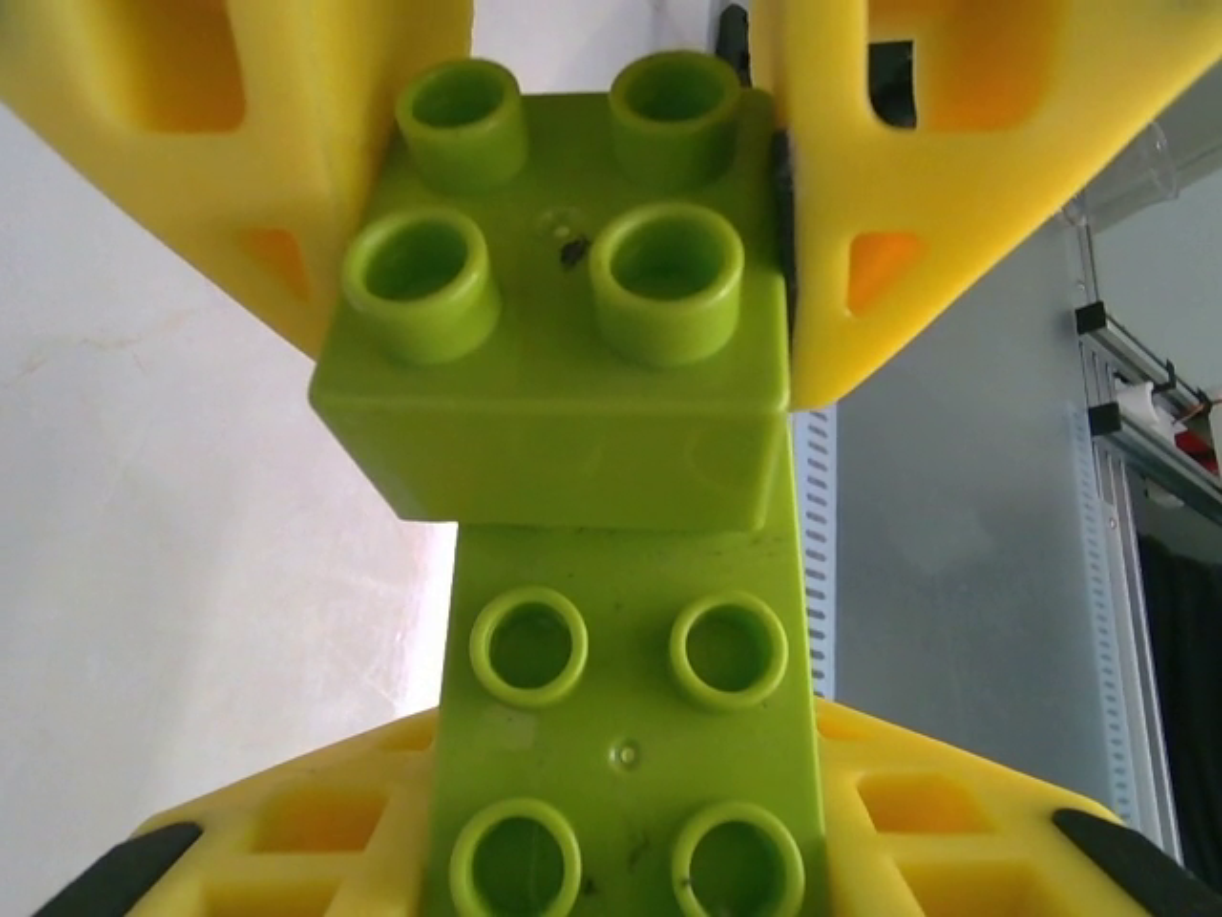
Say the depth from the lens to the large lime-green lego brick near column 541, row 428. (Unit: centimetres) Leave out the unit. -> 5.2
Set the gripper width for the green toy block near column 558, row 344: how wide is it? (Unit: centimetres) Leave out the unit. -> 3.0
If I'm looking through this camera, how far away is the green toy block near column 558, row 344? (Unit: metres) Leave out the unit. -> 0.051
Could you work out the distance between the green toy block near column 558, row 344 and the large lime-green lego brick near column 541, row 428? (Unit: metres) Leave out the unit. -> 0.006
